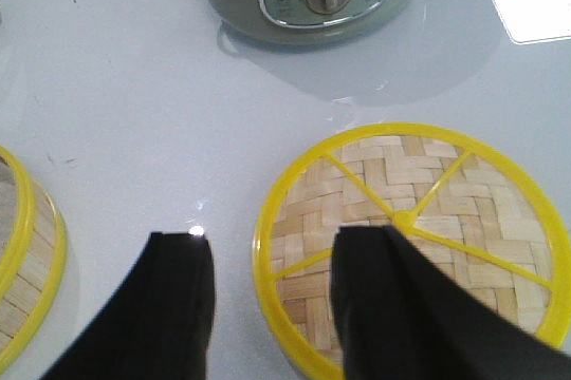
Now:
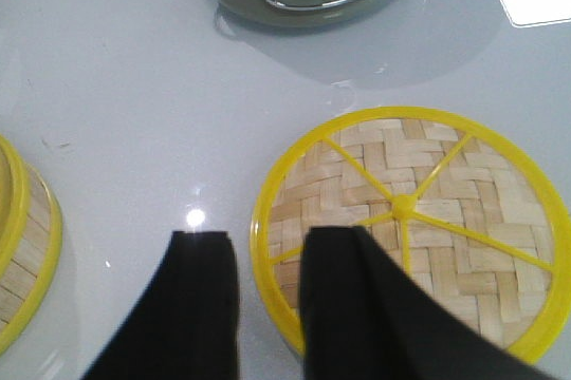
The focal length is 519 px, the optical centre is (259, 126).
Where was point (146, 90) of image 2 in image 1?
[150, 106]
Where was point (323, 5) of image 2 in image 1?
[324, 24]
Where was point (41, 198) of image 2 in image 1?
[46, 214]
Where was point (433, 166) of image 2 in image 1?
[432, 182]
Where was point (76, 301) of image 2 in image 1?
[80, 316]
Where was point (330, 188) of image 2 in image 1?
[331, 204]
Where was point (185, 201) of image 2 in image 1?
[188, 216]
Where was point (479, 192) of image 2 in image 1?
[478, 208]
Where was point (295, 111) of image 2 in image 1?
[297, 127]
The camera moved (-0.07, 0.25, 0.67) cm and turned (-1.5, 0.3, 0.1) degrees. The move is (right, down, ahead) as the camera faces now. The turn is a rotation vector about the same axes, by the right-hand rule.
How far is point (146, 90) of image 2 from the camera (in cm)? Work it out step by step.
Match in image 1: (150, 106)
Lens distortion: small
Corrected for the turn = (150, 106) rotated by (1.5, -0.3, -0.1) degrees = (147, 93)
Parallax in y = 93 - 90 = 3 px, too small to triangulate
Estimated depth ≈ 52.2 cm
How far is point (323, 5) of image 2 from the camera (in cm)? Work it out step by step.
Match in image 1: (324, 24)
Lens distortion: small
Corrected for the turn = (324, 24) rotated by (1.5, -0.3, -0.1) degrees = (321, 10)
Parallax in y = 10 - 5 = 5 px, too small to triangulate
Estimated depth ≈ 47.4 cm
